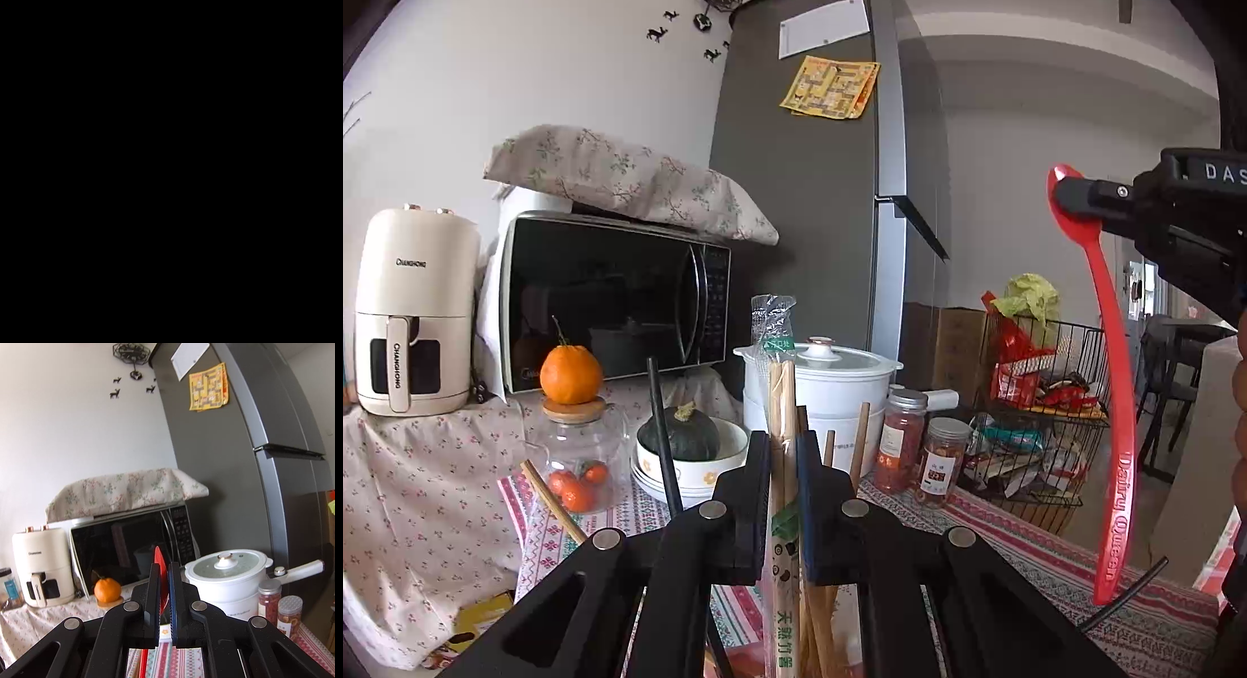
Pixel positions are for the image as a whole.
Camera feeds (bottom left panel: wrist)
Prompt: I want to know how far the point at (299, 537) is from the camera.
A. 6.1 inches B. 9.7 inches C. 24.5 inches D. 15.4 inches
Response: C

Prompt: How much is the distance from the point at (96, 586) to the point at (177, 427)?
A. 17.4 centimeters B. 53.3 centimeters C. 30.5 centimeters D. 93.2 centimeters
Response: D

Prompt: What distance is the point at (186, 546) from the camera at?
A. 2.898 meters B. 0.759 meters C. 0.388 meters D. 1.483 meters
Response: B

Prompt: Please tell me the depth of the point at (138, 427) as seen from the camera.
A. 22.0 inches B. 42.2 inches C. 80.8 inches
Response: B

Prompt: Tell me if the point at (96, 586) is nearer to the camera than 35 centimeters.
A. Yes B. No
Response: B

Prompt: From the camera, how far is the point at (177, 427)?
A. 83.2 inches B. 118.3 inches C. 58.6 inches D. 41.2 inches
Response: D

